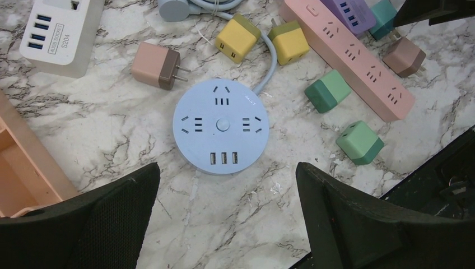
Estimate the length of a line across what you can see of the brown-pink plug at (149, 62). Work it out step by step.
True size ≈ 4.7 cm
Edges: (134, 58), (177, 72)
Size in pixels = √((177 - 134)² + (72 - 58)²) = 45 px
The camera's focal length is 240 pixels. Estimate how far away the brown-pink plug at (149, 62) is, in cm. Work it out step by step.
Distance = focal length · true size / size in pixels = 240 · 4.7 / 45 = 25.1 cm
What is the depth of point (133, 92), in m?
0.280
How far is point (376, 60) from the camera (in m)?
0.332
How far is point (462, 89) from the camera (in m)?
0.399
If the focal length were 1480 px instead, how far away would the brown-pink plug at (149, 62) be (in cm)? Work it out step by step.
Distance = focal length · true size / size in pixels = 1480 · 4.7 / 45 = 154.6 cm
